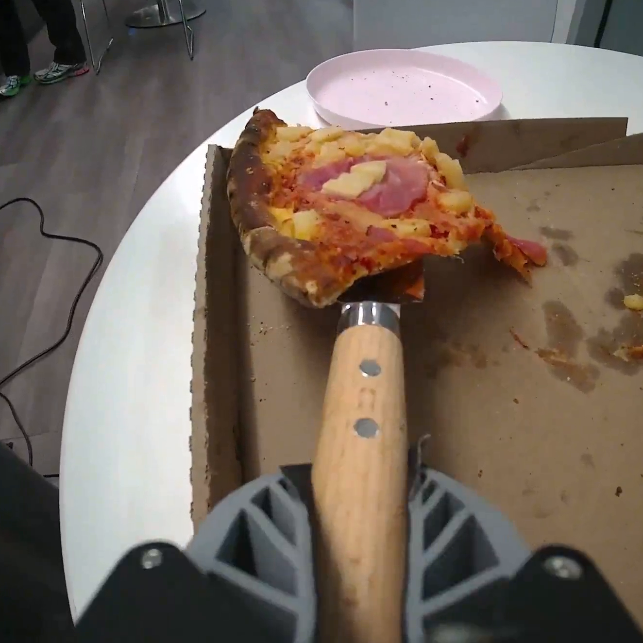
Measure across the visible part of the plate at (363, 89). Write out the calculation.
Real size ≈ 18.9 cm
Edges: (308, 91), (498, 83)
Size in the image = √((498 − 308)² + (91 − 83)²) = 190 px
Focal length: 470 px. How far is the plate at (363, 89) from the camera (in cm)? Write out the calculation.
Depth = focal length × real size / size in the image = 470 × 18.9 / 190 = 46.8 cm
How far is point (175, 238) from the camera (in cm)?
31.9
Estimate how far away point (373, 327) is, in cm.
13.3
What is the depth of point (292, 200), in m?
0.204
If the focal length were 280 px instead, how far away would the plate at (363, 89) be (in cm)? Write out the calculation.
Depth = focal length × real size / size in the image = 280 × 18.9 / 190 = 27.9 cm
